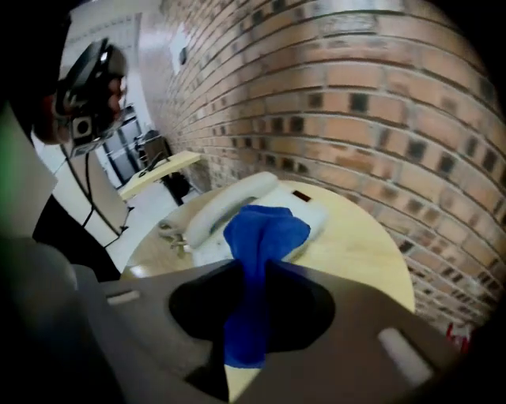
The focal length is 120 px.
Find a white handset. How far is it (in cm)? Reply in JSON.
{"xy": [225, 207], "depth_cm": 19.5}
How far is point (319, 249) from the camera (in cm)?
18.2
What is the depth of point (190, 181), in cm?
195.0
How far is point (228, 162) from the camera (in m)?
0.67
